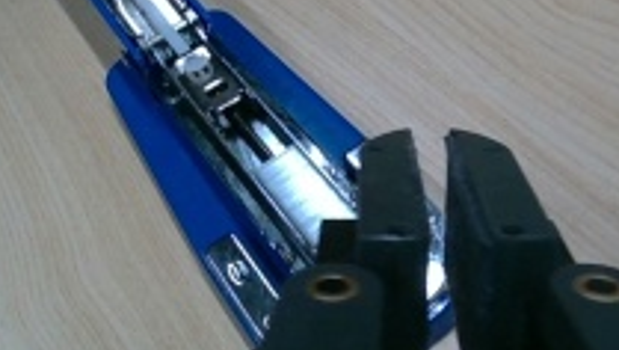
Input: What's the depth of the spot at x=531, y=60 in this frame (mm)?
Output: 197 millimetres.
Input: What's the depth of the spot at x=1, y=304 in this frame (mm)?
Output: 190 millimetres.
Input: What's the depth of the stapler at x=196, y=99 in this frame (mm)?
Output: 175 millimetres.
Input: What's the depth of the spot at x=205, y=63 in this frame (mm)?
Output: 179 millimetres.
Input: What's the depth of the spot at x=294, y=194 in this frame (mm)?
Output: 158 millimetres.
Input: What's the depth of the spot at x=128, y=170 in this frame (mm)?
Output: 207 millimetres.
